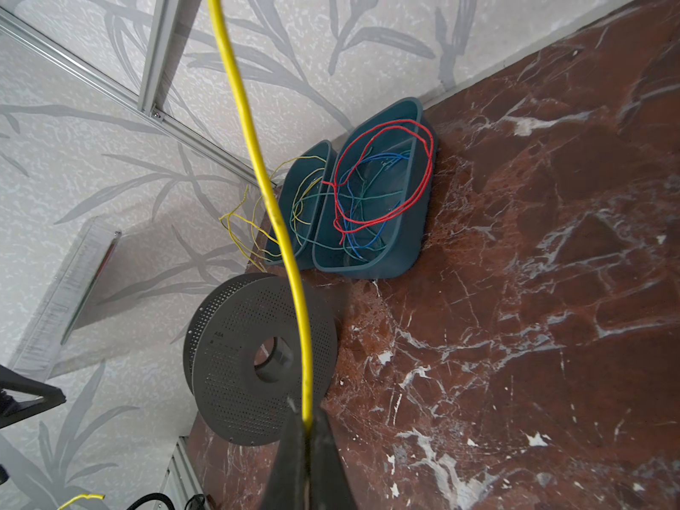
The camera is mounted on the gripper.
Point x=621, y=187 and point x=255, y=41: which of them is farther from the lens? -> point x=255, y=41
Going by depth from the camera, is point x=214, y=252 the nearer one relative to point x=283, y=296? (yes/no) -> no
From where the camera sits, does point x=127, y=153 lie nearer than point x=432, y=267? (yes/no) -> no
